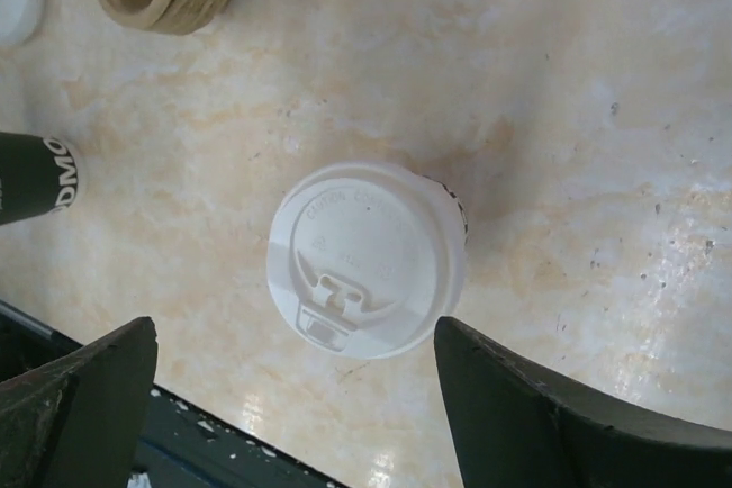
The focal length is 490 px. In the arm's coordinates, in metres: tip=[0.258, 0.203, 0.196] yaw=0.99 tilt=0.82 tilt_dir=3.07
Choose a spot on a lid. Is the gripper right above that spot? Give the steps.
Lid: pixel (362, 281)
Where the gripper would land: (367, 283)
Error right in the image ~ -0.001 m
Error up in the image ~ 0.000 m
Image right, in the arm's axes = (cos(yaw), sin(yaw)) = (cos(0.99), sin(0.99)) = (0.549, 0.836)
Image up, in the arm's axes = (-sin(yaw), cos(yaw)) = (-0.836, 0.549)
Move = error right * image right + error up * image up = -0.001 * (0.549, 0.836) + 0.000 * (-0.836, 0.549) = (-0.001, -0.001) m
Goal = tip + move = (0.258, 0.203) + (-0.001, -0.001) = (0.257, 0.202) m
Distance to move = sqrt((-0.001)**2 + (-0.001)**2) = 0.001 m
Lined up (within 0.02 m)? 0.001 < 0.02, so yes
